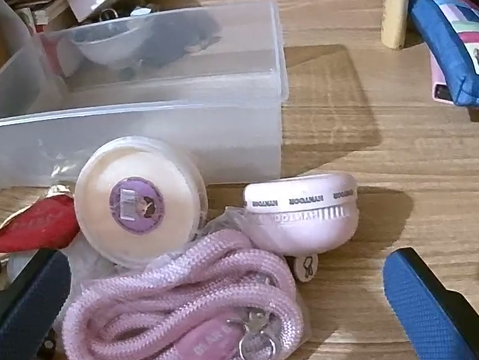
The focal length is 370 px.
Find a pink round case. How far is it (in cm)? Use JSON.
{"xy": [301, 215], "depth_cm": 17.2}
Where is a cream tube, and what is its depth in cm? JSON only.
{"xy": [393, 3], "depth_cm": 33.4}
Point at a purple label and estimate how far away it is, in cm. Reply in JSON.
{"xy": [135, 202], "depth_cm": 18.0}
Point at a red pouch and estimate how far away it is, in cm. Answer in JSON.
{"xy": [32, 227], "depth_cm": 19.7}
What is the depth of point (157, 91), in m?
0.369
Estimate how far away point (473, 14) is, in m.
0.274
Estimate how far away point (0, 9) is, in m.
0.336
